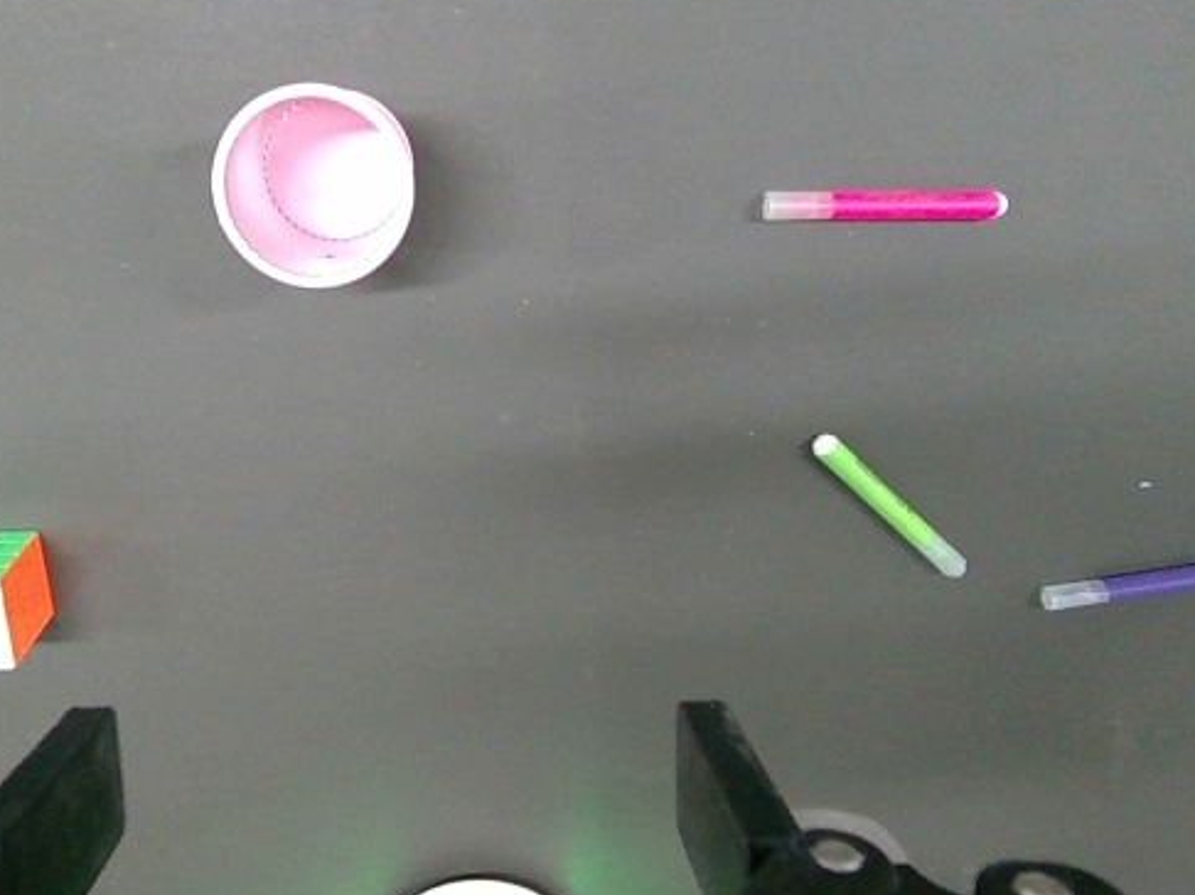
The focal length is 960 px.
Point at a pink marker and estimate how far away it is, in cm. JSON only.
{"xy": [780, 205], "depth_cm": 52.2}
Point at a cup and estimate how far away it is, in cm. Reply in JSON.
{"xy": [311, 175], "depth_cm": 51.6}
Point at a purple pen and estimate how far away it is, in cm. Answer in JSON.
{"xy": [1107, 591], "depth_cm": 60.3}
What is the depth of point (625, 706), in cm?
63.6
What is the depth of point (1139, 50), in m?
0.504
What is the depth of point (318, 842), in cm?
67.2
